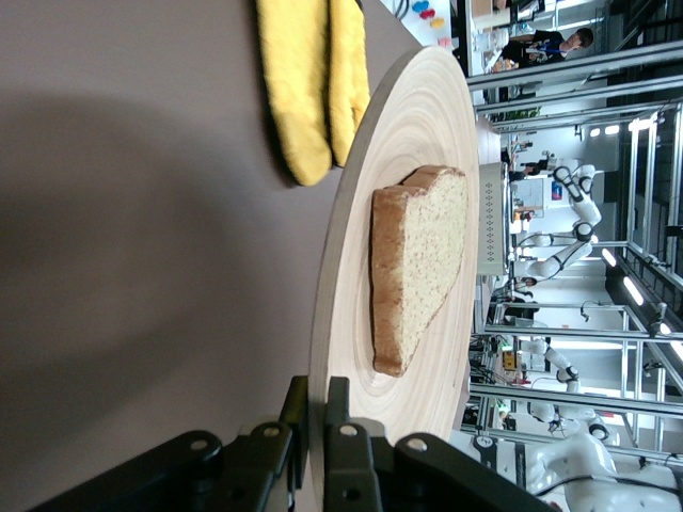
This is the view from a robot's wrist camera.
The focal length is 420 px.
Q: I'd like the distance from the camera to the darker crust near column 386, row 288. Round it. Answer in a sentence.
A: The range from the camera to the darker crust near column 386, row 288 is 23 centimetres.
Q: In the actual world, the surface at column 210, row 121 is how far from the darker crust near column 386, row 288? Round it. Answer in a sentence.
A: From the surface at column 210, row 121 to the darker crust near column 386, row 288 it is 18 centimetres.
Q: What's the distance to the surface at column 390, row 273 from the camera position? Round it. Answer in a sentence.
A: The range from the camera to the surface at column 390, row 273 is 23 centimetres.
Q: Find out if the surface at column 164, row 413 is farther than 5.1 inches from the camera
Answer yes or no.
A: Yes.
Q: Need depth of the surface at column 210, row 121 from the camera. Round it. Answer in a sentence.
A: From where the picture was taken, the surface at column 210, row 121 is about 30 centimetres away.
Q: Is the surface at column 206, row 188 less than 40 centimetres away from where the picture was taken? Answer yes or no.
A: Yes.
